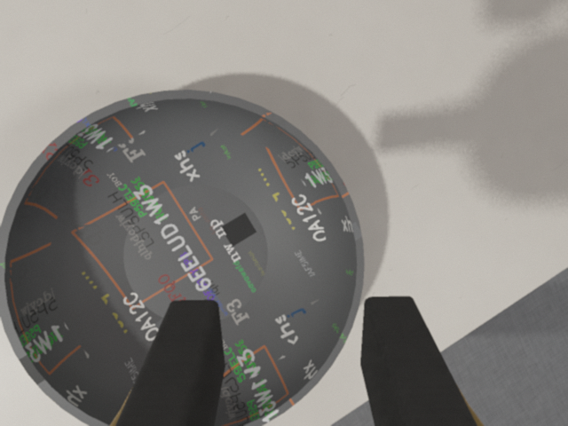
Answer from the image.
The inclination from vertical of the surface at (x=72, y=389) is 6 deg.
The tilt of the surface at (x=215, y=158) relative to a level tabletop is 33 deg.
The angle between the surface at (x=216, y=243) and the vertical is 90 deg.
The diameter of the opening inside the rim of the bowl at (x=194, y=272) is 170 mm.
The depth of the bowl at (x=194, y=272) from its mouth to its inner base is 51 mm.
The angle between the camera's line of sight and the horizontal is 79 deg.
